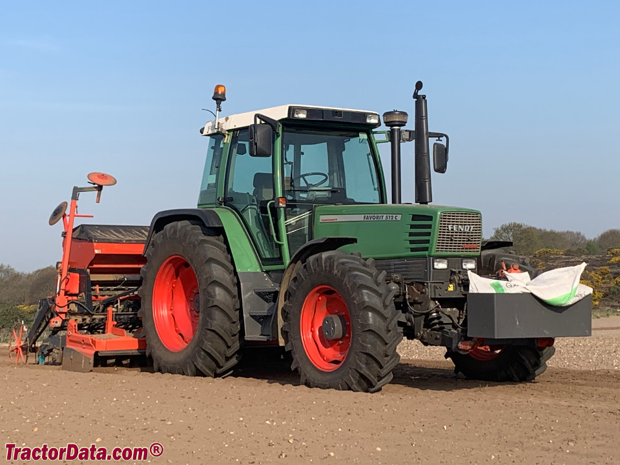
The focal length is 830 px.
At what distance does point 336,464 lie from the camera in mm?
4852

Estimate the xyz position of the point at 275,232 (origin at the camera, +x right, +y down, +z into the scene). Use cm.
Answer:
(-37, 0, 877)

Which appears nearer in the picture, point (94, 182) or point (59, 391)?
point (59, 391)

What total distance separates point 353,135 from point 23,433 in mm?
5039

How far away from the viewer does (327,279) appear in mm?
7586

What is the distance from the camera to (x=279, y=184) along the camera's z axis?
8664 millimetres

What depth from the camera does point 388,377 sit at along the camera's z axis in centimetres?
718

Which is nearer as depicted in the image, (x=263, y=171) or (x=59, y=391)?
(x=59, y=391)

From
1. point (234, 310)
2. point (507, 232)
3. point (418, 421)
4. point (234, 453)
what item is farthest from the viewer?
point (507, 232)

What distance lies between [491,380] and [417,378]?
78cm

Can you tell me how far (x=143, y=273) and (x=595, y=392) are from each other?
5273mm

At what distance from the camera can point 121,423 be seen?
5992 mm

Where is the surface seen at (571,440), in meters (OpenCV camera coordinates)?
(1.72, 1.37, 5.45)

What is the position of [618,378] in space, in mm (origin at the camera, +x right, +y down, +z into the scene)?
(3337, 1576, 8953)

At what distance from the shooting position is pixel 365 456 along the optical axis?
5027 millimetres

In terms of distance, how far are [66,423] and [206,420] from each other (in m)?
1.00

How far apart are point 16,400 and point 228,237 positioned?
286cm

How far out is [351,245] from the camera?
8422 mm

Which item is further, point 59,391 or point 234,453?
point 59,391

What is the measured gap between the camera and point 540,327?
24.0 feet

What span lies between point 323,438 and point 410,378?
365 centimetres

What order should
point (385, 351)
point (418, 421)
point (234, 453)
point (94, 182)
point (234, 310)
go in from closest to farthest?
point (234, 453)
point (418, 421)
point (385, 351)
point (234, 310)
point (94, 182)

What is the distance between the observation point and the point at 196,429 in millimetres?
5738
